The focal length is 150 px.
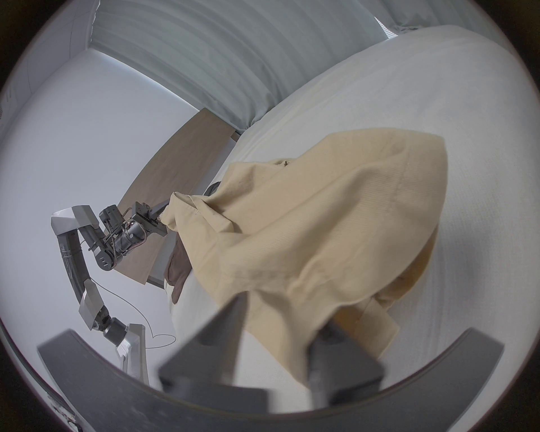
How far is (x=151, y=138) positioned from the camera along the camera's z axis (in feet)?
2.878

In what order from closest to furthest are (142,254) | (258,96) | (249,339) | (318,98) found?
(249,339), (318,98), (142,254), (258,96)

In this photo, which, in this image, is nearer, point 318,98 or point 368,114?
point 368,114

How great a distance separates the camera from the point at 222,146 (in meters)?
1.194

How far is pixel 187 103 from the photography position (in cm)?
108.5

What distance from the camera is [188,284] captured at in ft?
1.318

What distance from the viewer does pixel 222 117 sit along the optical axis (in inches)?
46.94

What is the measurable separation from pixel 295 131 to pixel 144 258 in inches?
41.38

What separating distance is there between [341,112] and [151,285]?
125.1cm

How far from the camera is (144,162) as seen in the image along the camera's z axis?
0.843 m

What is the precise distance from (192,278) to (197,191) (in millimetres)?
805

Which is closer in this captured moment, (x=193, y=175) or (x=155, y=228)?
(x=155, y=228)

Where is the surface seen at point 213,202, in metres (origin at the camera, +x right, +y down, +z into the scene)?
(-0.087, -0.022, 0.217)

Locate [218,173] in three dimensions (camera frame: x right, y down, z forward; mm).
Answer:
(-373, -311, 998)

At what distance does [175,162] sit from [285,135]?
3.017 ft

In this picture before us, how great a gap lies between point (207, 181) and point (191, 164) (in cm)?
18.2

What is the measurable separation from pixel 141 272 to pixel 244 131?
4.760 ft

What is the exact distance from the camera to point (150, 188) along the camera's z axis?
0.806 m

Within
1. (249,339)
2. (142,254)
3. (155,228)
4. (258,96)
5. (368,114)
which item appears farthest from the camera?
(258,96)

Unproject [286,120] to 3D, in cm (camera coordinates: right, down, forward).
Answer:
(6.7, -37.7, 50.6)

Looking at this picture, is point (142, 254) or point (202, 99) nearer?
point (142, 254)

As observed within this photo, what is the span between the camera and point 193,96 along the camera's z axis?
1.005m

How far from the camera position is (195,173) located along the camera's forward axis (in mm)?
1025
